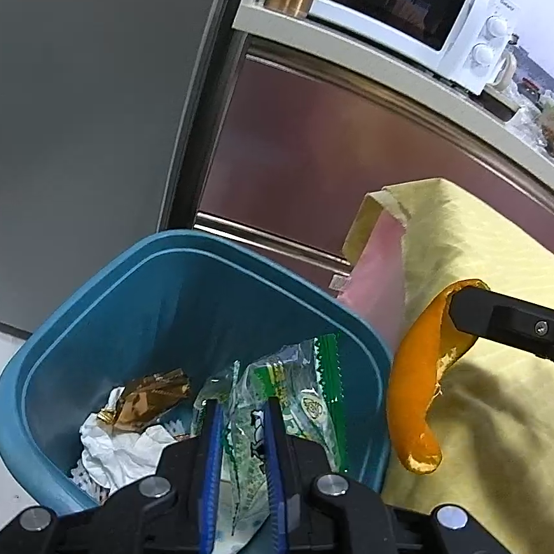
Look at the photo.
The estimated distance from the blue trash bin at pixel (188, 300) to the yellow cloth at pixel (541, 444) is 10 inches.
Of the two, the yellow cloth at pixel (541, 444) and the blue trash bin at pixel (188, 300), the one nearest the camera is the yellow cloth.
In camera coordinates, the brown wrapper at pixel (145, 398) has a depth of 12 inches.
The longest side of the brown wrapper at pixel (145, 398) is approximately 3 inches.
